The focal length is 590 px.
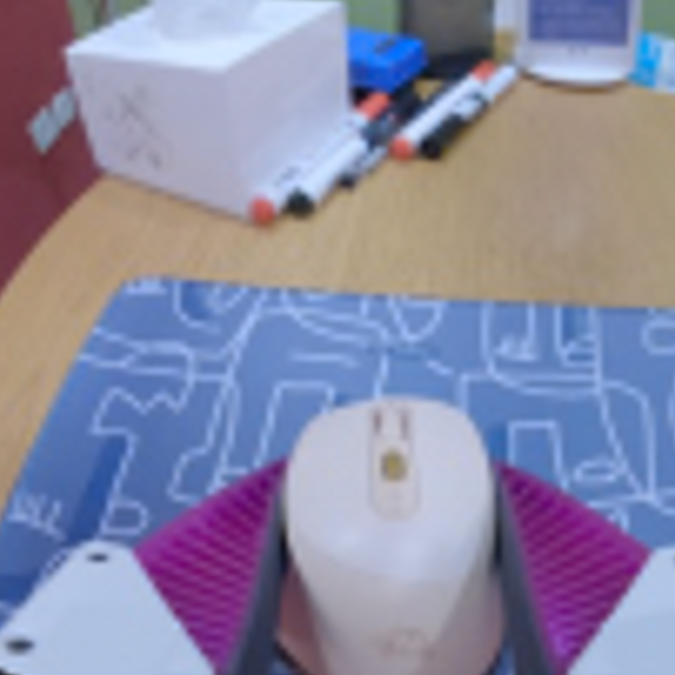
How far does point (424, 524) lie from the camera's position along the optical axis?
0.418 ft

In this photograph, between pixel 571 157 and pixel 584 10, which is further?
pixel 584 10

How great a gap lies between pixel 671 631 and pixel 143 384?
0.740ft

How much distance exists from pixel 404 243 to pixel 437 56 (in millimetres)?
215

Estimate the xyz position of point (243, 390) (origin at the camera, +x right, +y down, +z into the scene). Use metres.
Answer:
(-0.040, 0.023, 0.246)

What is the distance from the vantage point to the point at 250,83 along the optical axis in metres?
0.281

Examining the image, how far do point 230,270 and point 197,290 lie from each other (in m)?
0.023

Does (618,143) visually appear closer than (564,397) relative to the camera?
No

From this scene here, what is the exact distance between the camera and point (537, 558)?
11.1 centimetres

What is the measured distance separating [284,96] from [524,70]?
0.758 ft

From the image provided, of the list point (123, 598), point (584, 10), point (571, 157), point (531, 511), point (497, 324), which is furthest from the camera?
point (584, 10)

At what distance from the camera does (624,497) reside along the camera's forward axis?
19.4 cm

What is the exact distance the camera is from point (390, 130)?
0.358m

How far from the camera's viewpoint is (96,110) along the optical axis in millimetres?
337

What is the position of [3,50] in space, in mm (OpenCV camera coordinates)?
(-783, -611, 1049)

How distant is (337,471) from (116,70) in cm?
27.6

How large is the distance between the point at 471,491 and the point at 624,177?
282 mm

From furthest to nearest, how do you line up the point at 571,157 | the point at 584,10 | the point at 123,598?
the point at 584,10, the point at 571,157, the point at 123,598

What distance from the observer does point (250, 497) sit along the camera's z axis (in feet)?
0.462

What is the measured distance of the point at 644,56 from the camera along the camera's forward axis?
0.443 m

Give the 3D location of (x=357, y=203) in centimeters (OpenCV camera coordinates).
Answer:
(1.1, -7.6, 33.0)

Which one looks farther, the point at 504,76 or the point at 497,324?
the point at 504,76

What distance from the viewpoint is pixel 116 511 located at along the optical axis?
210mm
